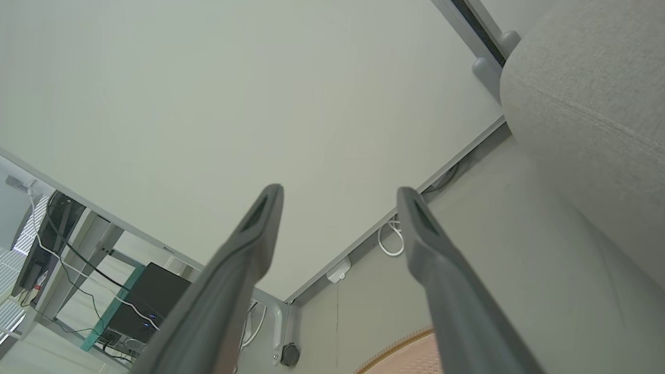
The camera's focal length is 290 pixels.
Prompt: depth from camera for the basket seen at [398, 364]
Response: ~19.6 in

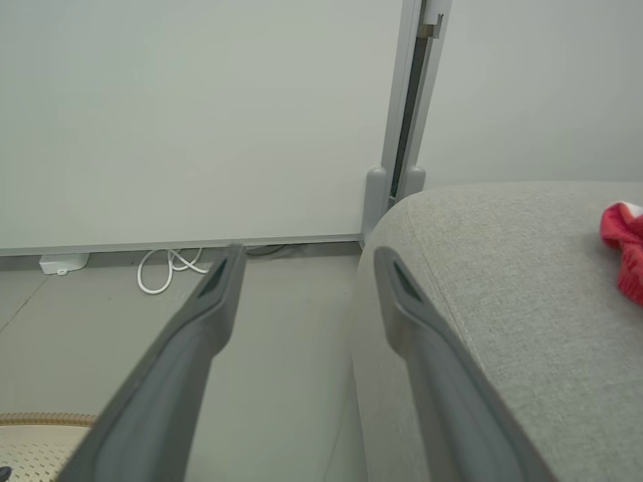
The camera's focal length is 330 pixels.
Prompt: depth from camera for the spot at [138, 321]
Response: ~24.9 in

